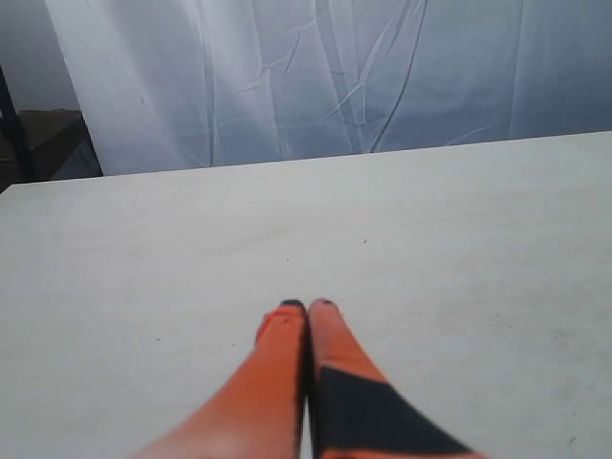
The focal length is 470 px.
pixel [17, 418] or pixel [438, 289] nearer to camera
Pixel [17, 418], by the look of it.
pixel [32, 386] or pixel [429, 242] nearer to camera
Pixel [32, 386], by the look of it.
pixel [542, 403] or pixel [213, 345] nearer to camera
Pixel [542, 403], by the look of it.
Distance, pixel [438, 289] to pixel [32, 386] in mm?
Approximately 339 mm.
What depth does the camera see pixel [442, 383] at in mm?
Depth: 335 mm.
